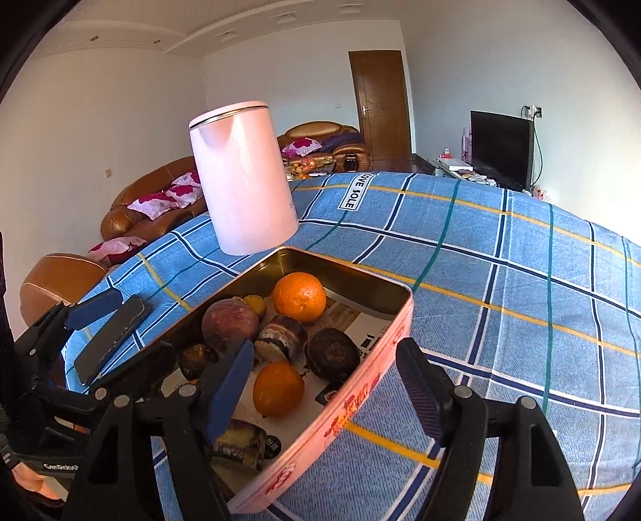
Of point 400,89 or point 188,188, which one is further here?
point 400,89

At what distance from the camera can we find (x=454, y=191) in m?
0.305

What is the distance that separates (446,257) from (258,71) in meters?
4.447

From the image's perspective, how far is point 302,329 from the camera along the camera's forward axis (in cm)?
18.8

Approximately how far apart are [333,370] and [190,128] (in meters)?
0.343

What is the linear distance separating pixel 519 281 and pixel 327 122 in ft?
12.827

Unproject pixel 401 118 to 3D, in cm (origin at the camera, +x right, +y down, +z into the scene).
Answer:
(131.8, -267.1, 341.4)

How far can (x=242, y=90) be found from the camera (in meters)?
3.100

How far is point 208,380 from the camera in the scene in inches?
3.01

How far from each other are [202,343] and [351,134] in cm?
362.9

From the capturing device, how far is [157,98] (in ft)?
7.037

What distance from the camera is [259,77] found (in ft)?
9.771

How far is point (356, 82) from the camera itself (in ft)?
10.066

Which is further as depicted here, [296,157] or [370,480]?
[296,157]

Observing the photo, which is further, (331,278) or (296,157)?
(296,157)

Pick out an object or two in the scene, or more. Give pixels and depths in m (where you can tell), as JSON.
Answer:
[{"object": "purple-brown round fruit", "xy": [229, 325], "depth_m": 0.181}, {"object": "tall pink kettle", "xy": [244, 180], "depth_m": 0.296}, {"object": "dark phone", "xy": [114, 339]}, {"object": "pink metal tin", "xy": [361, 385], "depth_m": 0.136}]

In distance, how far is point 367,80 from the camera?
3.033 m

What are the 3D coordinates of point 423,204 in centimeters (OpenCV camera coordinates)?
(14.1, -10.2, 31.9)
